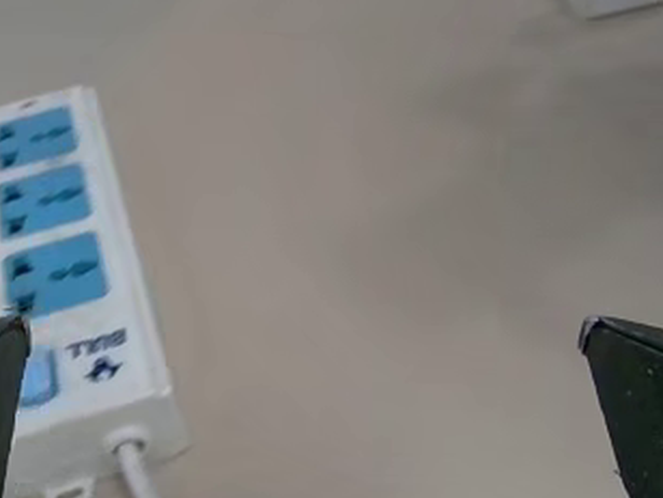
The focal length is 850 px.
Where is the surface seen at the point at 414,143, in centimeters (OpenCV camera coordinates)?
(3.4, -4.4, 36.5)

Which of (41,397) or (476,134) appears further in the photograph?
(476,134)

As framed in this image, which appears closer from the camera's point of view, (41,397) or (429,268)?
(41,397)

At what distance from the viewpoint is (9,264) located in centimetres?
28.3

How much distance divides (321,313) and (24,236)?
0.11 m

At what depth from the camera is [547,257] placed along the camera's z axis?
1.032ft

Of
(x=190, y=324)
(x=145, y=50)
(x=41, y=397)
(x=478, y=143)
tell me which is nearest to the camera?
(x=41, y=397)

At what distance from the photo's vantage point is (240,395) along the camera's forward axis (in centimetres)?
28.0

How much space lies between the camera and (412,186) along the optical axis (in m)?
0.35

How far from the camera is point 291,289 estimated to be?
0.31 metres

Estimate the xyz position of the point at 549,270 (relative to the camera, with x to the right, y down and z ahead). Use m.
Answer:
(0.076, 0.008, 0.310)

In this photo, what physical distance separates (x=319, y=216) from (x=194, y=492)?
126mm

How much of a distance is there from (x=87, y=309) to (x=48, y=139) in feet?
0.32

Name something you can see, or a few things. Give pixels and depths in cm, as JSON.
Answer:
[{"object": "strip", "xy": [59, 261], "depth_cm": 28.2}]

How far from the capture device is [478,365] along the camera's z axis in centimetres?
28.3

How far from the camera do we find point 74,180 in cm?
31.3

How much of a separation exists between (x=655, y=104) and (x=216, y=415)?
8.95 inches

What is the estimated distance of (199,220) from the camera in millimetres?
340
